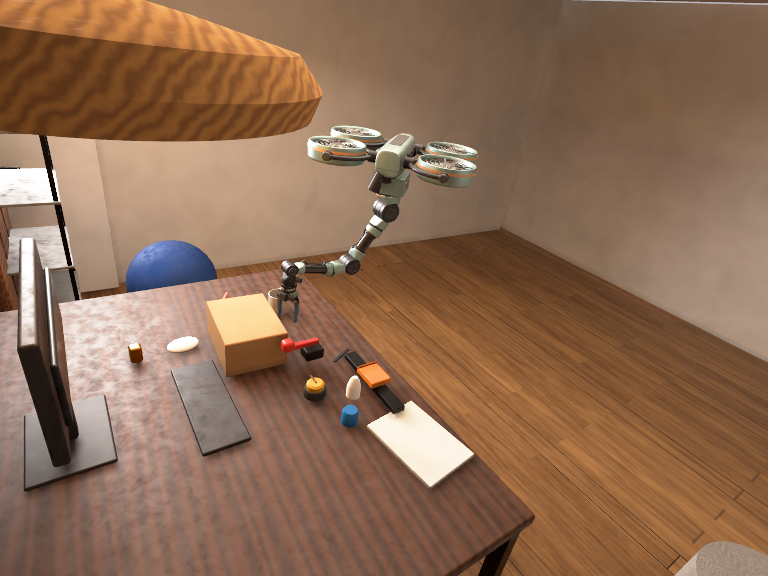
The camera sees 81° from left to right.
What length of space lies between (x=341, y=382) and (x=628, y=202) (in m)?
4.414

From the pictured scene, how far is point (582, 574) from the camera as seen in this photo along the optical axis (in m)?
2.209

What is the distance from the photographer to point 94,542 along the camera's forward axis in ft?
4.324

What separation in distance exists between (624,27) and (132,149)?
16.338 ft

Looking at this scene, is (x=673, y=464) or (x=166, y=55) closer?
(x=166, y=55)

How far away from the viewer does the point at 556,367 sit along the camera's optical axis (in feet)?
12.174

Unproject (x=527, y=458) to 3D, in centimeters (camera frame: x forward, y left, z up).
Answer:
(281.1, -89.4, -106.2)

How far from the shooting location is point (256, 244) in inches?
176.86

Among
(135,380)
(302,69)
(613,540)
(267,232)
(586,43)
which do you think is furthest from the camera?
(586,43)

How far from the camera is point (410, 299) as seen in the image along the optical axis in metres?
4.375

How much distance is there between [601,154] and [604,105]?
532 mm

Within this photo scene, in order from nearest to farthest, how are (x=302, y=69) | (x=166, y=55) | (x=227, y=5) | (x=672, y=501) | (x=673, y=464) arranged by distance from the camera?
1. (x=166, y=55)
2. (x=302, y=69)
3. (x=672, y=501)
4. (x=673, y=464)
5. (x=227, y=5)

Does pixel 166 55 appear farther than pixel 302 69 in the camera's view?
No

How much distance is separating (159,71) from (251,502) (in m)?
1.289

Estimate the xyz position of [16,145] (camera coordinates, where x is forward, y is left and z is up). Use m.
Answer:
(3.024, 2.461, 0.954)

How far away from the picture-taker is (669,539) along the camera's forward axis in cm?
244.5

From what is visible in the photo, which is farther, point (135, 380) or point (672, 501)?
point (672, 501)

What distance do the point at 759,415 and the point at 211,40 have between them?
14.539 ft

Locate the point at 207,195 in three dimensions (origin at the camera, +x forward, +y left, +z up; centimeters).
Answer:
(400.0, 156.4, 82.0)

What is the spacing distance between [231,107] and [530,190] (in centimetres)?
572.5

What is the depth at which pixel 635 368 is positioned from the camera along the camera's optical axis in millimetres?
3856

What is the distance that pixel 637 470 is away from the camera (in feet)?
9.344

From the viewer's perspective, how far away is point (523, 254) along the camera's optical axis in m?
5.811
